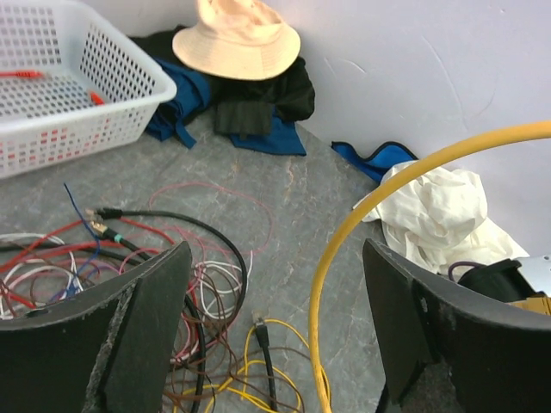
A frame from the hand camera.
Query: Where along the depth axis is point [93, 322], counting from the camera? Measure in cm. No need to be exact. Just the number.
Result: 7
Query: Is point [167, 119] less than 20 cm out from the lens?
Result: No.
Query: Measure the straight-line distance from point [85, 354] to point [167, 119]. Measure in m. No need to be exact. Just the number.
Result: 0.52
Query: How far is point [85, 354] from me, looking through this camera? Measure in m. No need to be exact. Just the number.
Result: 0.07
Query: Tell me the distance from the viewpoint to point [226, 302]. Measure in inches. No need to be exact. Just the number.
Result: 16
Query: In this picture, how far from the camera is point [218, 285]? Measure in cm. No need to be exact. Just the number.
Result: 41
